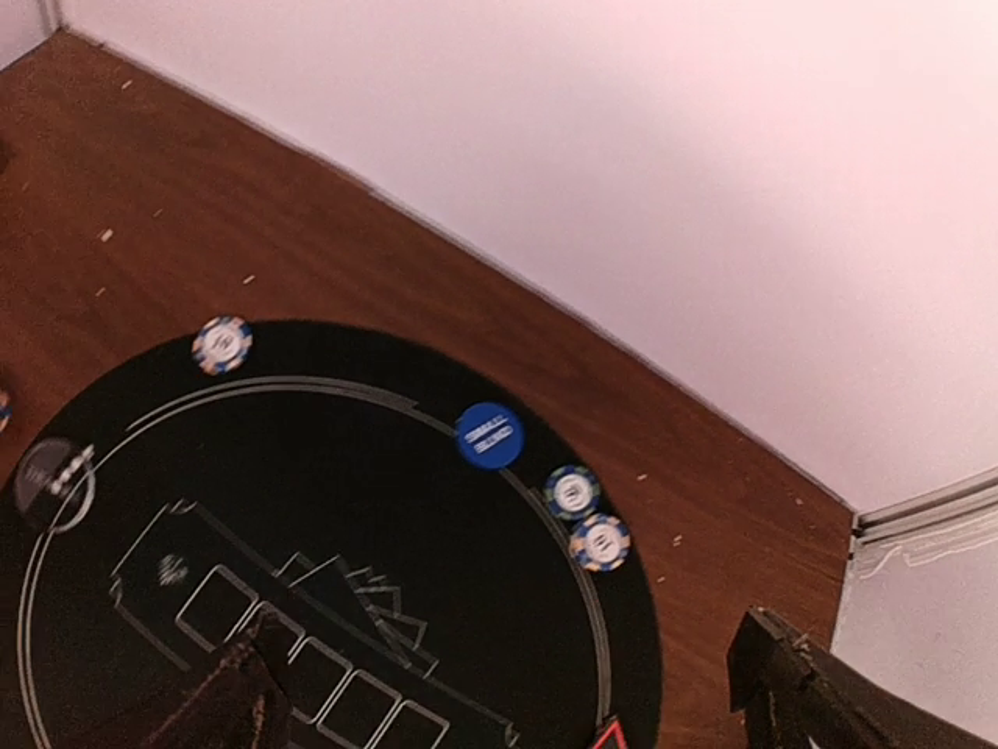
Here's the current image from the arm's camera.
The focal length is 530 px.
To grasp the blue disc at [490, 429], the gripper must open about 5cm.
